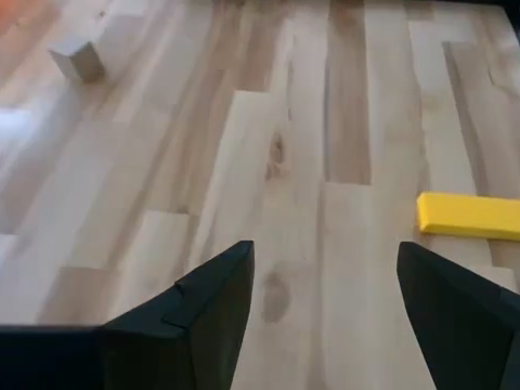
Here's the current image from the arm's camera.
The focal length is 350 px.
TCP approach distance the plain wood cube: 261 mm
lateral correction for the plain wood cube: Left: 223 mm
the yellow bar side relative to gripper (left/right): Right
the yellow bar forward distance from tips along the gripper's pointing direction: 146 mm
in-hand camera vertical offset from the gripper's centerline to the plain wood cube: Up: 66 mm
